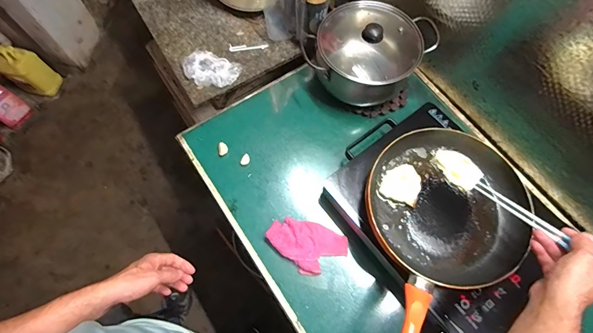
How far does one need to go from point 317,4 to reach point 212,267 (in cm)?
114.3

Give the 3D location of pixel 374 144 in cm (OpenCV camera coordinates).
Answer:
(15.9, -4.5, 67.8)

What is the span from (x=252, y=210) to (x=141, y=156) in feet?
3.82

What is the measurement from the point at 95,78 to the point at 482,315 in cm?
196.8

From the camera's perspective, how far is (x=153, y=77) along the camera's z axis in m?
1.72

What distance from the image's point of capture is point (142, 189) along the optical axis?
1.55 meters

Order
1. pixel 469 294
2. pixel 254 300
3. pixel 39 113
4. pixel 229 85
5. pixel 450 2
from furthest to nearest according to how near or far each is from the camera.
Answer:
1. pixel 39 113
2. pixel 254 300
3. pixel 229 85
4. pixel 450 2
5. pixel 469 294

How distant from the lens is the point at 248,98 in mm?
791

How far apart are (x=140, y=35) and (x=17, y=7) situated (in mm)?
593

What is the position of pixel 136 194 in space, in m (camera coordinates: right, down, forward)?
(-0.764, 0.133, 1.541)

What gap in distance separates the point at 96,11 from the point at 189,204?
1.23 m

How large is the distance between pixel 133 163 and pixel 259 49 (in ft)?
3.53

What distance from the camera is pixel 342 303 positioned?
2.090 ft

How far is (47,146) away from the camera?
1603 millimetres

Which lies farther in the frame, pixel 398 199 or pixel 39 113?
pixel 39 113

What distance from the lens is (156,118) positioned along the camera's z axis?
1.71 metres

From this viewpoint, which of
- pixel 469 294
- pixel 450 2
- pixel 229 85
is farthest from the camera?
pixel 229 85

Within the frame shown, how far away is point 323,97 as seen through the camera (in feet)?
2.66

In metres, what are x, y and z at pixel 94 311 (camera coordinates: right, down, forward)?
(-0.292, 0.209, 0.468)

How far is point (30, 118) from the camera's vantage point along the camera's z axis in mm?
1660

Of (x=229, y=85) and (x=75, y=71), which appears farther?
(x=75, y=71)

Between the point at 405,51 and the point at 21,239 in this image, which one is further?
the point at 21,239

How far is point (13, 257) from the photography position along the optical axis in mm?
1463
